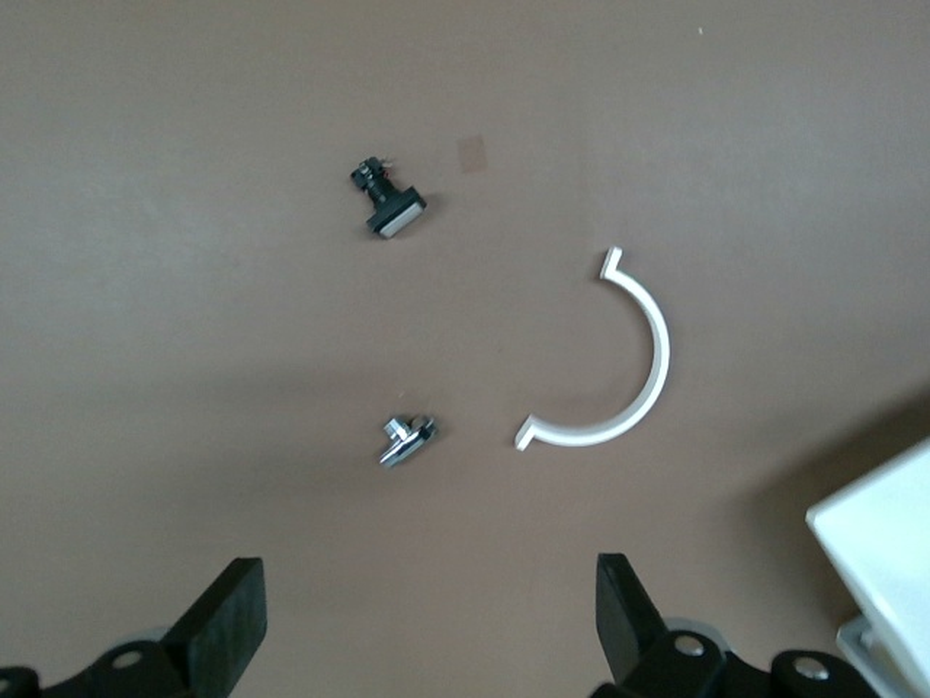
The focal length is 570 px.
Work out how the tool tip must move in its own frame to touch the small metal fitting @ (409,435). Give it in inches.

It's 1.8 in left, 1.6 in down and 13.5 in forward in the gripper's frame.

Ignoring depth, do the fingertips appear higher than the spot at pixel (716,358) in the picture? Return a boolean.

False.

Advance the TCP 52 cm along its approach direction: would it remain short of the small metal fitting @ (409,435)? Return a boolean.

false

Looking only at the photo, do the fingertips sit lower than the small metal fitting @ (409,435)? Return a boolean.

True.

